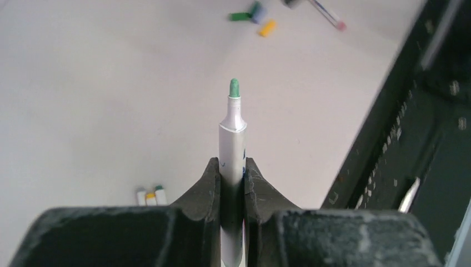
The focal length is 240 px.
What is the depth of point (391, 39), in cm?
38.3
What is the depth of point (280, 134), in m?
0.357
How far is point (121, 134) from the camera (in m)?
0.378
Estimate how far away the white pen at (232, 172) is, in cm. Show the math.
Physical size ≈ 1.1 cm
Endpoints: (220, 172), (244, 172)
Size in the image = 244 − 220 = 24 px
Distance from the camera = focal length × physical size ÷ size in the image = 240 × 1.1 ÷ 24 = 11.0 cm
